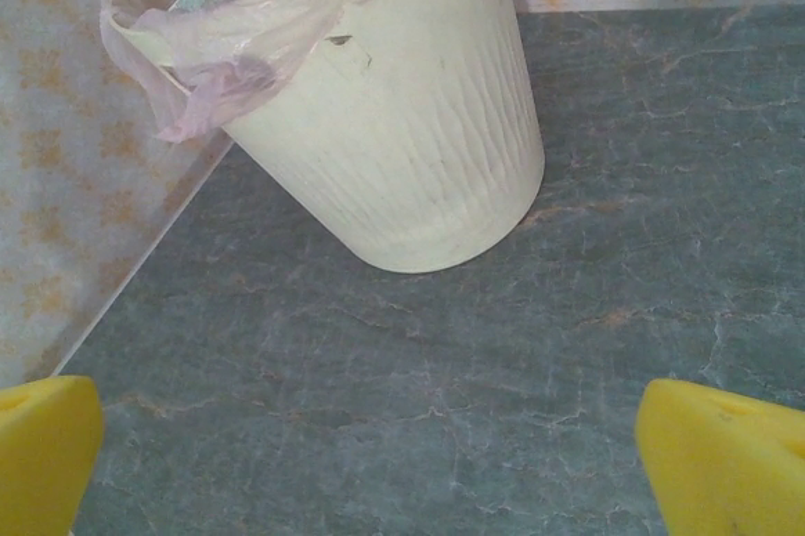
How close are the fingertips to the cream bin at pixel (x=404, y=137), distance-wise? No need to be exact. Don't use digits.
Twenty-seven centimetres
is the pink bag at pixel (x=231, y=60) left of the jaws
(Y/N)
Y
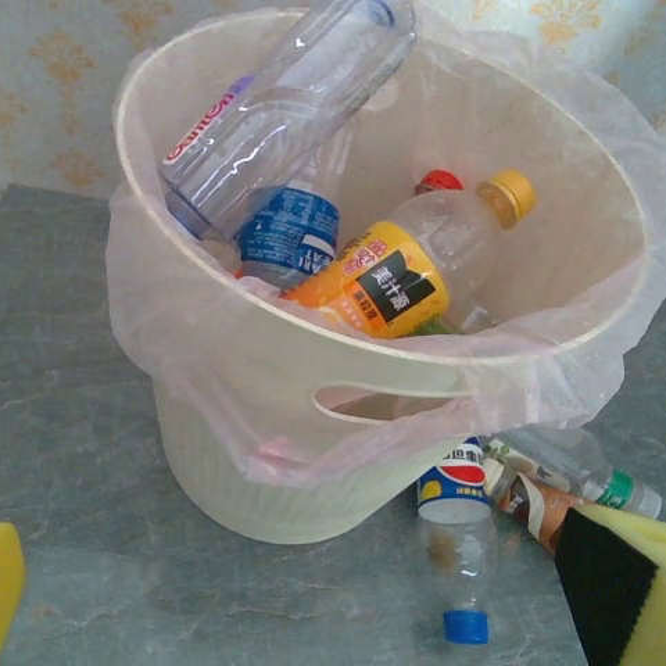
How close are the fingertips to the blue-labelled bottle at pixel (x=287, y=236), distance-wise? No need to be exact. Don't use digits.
Twenty-five centimetres
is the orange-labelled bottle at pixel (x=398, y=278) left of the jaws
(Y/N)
N
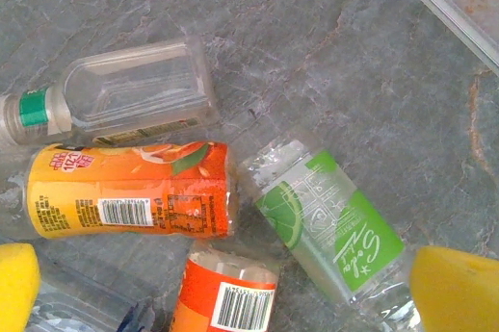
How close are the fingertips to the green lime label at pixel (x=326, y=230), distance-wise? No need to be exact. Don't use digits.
Fourteen centimetres
